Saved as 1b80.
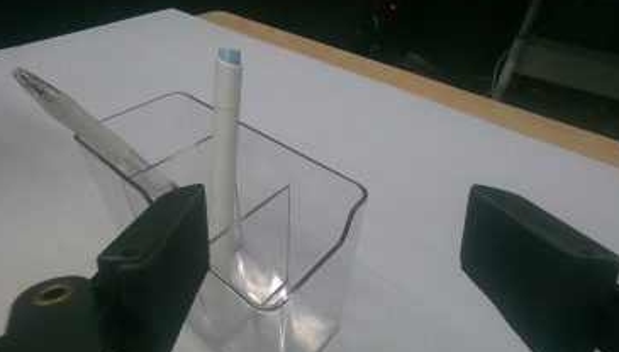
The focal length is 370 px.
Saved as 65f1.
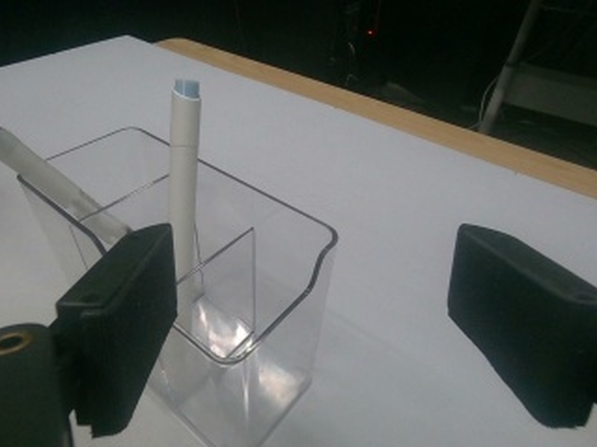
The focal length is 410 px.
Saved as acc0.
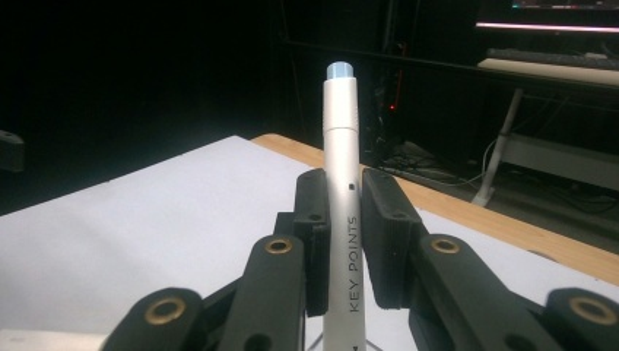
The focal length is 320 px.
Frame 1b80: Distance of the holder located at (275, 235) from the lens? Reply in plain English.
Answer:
It's 187 millimetres away.
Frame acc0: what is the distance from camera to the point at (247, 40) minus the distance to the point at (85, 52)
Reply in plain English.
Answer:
Roughly 458 millimetres.
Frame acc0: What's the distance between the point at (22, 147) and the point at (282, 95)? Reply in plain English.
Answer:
roughly 1323 millimetres
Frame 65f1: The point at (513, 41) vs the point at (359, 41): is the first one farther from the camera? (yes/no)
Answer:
no
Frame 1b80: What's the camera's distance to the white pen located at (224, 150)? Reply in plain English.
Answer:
Approximately 182 millimetres.
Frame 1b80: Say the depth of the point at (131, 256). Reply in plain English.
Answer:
Around 60 millimetres.
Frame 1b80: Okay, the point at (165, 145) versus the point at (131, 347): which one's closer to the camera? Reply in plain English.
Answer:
The point at (131, 347) is closest.
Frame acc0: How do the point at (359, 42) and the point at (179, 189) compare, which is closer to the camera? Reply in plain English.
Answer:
It looks like the point at (179, 189) is nearer.
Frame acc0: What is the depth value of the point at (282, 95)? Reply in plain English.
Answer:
That's 1487 millimetres.
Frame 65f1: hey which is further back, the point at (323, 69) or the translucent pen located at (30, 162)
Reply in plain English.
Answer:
The more distant is the point at (323, 69).
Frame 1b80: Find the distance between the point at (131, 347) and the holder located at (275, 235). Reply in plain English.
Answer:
Roughly 125 millimetres in a straight line.
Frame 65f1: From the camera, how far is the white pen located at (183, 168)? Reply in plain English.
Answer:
Around 175 millimetres.
